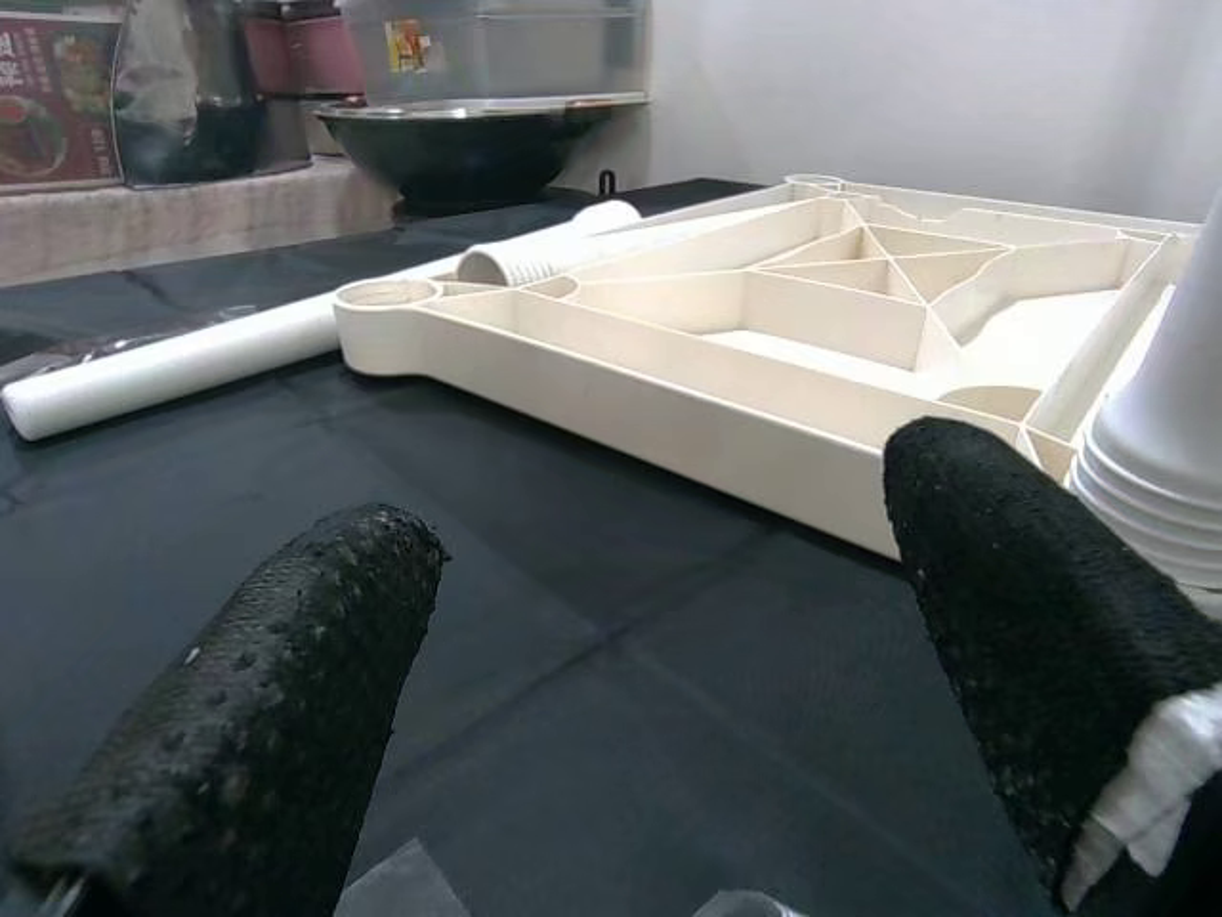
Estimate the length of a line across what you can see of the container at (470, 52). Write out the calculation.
Real span ≈ 37.4 cm
Opposite edges: (358, 52), (644, 52)
Apparent span = 644 - 358 = 286 px
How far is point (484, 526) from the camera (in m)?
0.281
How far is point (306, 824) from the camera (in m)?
0.066
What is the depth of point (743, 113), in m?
0.949
